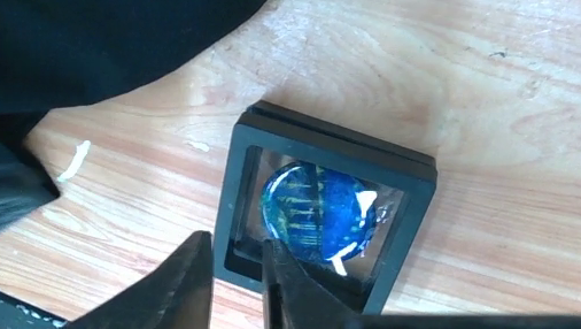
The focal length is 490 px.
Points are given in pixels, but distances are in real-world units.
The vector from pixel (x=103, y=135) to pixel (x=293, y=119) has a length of 9.2cm.
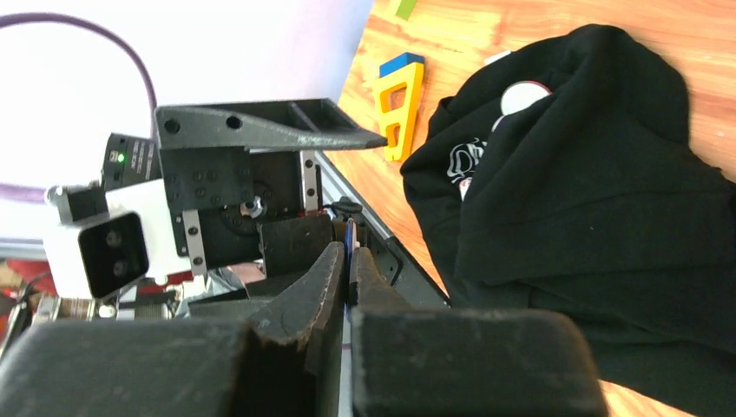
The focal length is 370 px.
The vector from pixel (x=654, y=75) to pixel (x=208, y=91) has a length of 64.0cm.
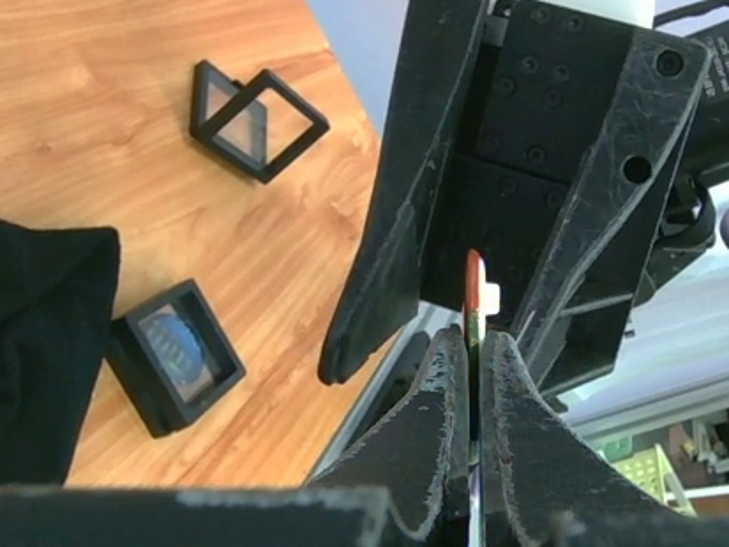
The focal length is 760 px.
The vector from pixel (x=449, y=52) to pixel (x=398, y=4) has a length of 65.1cm.
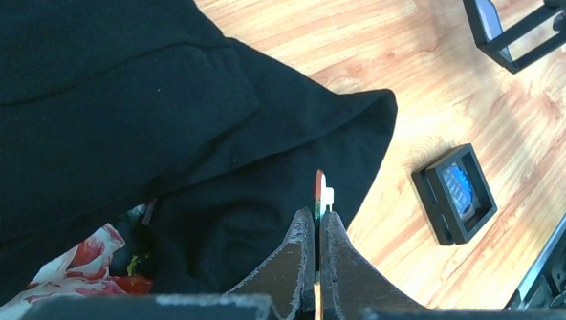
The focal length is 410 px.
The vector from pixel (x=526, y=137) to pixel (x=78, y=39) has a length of 45.6cm.
